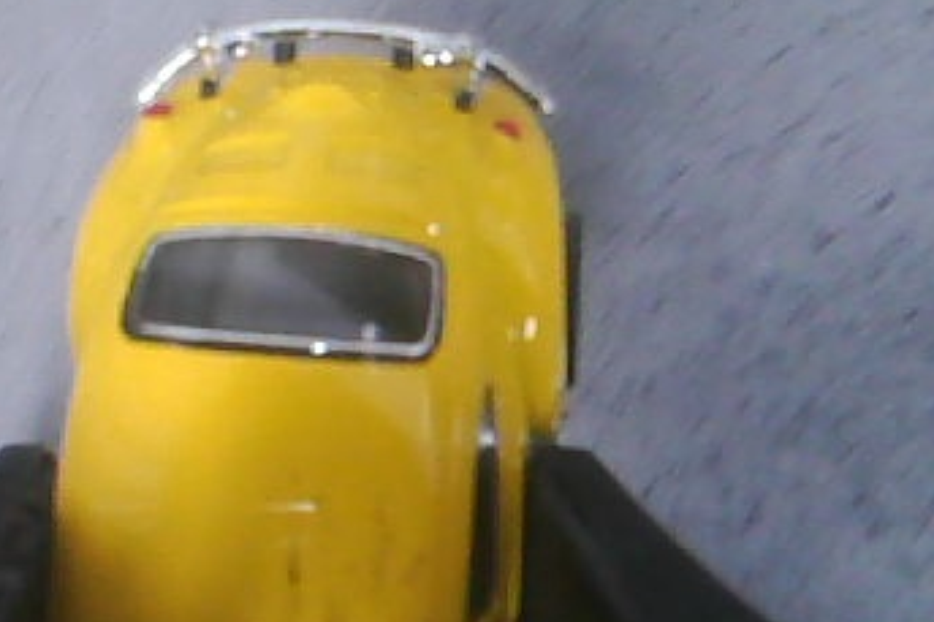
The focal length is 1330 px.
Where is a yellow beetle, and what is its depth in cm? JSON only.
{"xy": [321, 302], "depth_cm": 10.1}
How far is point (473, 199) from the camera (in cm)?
11.0
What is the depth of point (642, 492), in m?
0.291
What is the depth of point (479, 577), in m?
0.101
